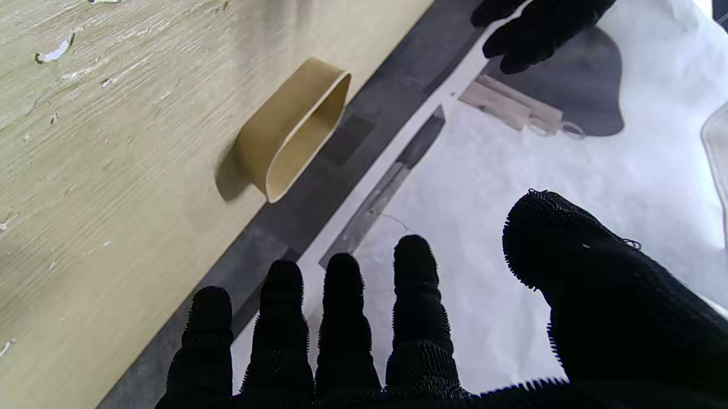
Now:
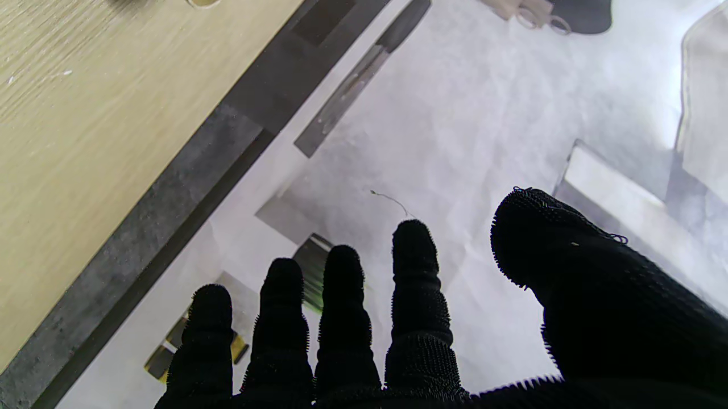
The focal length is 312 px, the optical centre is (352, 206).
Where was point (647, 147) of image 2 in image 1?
[696, 249]
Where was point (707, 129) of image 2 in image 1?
out of view
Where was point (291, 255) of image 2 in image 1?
hidden
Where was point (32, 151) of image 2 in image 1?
[61, 318]
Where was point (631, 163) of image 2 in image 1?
[683, 269]
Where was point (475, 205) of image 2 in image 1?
[516, 325]
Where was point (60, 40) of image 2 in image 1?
[104, 221]
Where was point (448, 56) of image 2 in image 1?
[467, 167]
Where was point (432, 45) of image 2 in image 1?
[450, 158]
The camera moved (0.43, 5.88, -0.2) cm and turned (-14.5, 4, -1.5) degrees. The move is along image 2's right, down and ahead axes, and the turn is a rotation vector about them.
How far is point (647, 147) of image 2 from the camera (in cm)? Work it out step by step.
In image 1: (696, 249)
Lens distortion: too large to triangulate
Estimated depth ≈ 56.4 cm
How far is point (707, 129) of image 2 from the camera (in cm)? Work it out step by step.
In image 1: out of view, so can't triangulate
Estimated depth ≈ 60.1 cm
